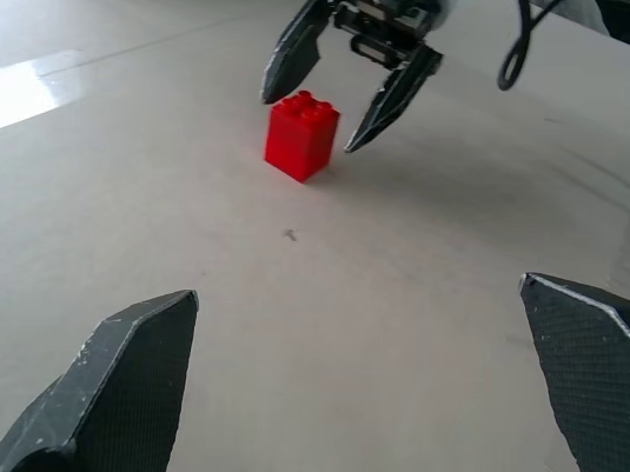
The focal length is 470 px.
Does the width of the red cube located at 300,135 exceed 2 cm? True or false?
true
Checking: how far is the red cube located at 300,135 from my camera right now? Tell me briefly.
Maybe 25.4 cm.
